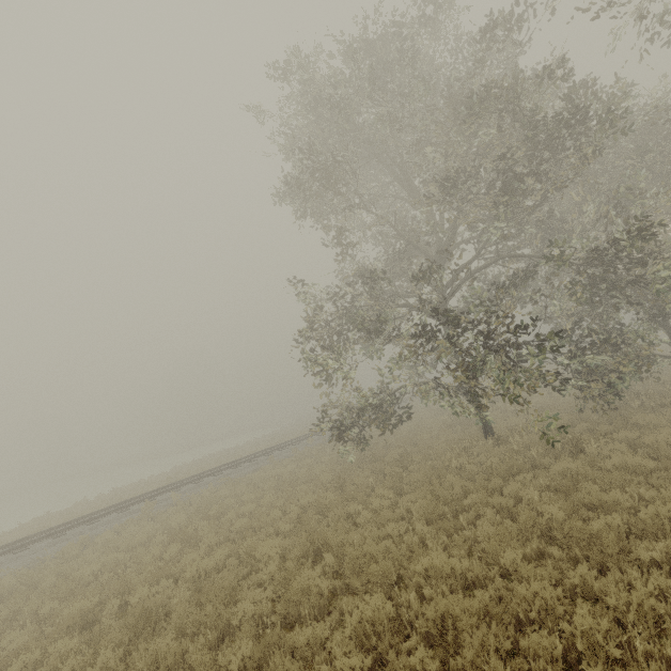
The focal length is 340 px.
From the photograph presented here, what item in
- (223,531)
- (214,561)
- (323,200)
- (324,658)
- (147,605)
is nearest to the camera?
(324,658)

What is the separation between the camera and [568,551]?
5.77 meters

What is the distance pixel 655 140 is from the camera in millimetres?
12739

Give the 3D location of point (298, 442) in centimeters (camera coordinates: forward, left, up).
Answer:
(2466, 267, -778)

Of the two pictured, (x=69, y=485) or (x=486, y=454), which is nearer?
(x=486, y=454)

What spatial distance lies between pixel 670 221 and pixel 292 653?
17933 millimetres

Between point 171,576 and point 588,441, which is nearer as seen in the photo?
point 171,576

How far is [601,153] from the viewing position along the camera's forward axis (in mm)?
8507

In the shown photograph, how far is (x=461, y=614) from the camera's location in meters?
4.69

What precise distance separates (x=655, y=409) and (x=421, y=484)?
30.6 feet

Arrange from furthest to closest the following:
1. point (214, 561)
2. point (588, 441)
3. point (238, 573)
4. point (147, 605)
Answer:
point (588, 441) → point (214, 561) → point (238, 573) → point (147, 605)

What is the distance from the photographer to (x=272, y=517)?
36.0 ft

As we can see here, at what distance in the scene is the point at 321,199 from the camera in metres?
14.8

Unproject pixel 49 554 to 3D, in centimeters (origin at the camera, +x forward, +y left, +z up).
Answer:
(1323, 1107, -848)

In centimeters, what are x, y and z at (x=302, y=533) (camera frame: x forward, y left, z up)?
(831, 79, -483)

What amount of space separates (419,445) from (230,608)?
1021 cm

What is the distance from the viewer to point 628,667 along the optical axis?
3584 millimetres

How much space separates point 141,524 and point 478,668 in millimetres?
14728

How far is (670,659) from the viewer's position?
12.3 ft

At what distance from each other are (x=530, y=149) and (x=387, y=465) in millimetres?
11337

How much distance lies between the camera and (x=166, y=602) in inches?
301

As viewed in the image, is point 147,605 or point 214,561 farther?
point 214,561
